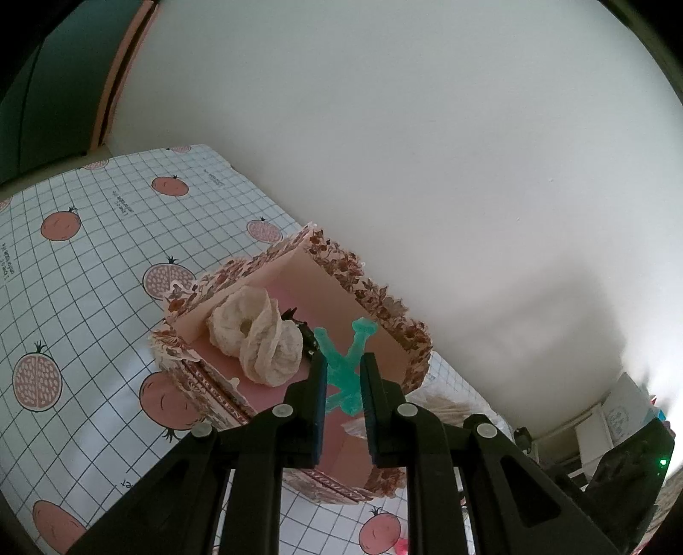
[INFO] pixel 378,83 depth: 40.5 centimetres
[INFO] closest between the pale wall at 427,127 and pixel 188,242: pixel 188,242
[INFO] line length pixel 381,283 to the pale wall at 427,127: 36.1 centimetres
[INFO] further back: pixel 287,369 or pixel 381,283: pixel 381,283
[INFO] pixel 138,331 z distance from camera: 22.2 centimetres
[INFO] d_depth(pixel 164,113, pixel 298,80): 13.5 centimetres
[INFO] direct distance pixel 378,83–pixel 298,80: 18.6 centimetres
